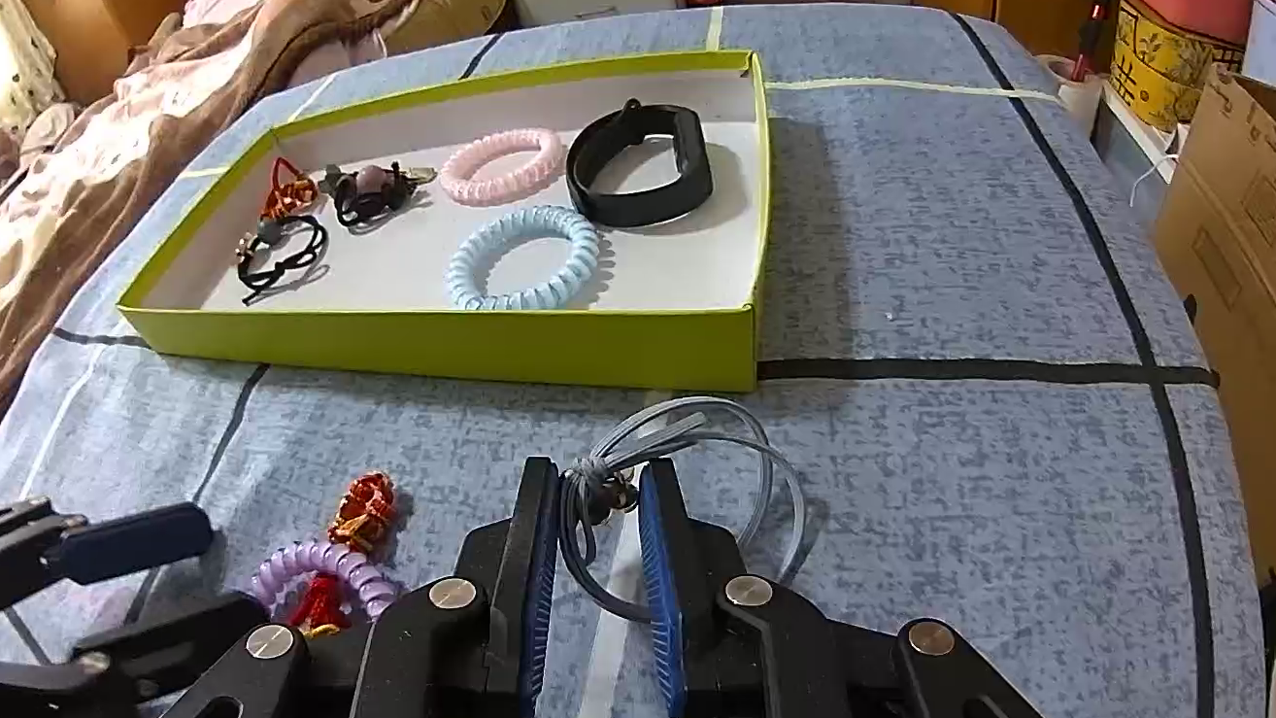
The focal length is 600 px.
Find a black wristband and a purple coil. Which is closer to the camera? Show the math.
Black wristband: at (621, 129), depth ≈ 23.5 cm
Purple coil: at (352, 567), depth ≈ 13.4 cm
Depths: 13.4 < 23.5
Answer: purple coil
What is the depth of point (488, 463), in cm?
15.9
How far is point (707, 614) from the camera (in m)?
0.08
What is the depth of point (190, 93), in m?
0.89
